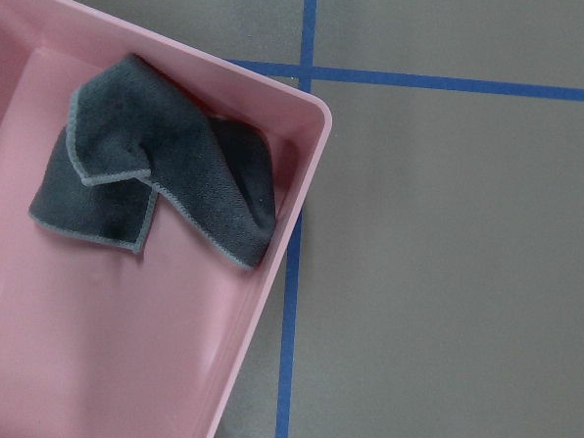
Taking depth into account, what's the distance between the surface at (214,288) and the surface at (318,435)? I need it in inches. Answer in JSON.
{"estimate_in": 5.6}
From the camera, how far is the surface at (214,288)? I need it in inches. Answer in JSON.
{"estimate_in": 13.9}
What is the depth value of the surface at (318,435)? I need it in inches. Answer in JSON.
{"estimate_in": 14.0}
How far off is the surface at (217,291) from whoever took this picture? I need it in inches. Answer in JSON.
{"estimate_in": 13.9}
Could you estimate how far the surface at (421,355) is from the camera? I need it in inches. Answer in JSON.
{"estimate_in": 14.2}
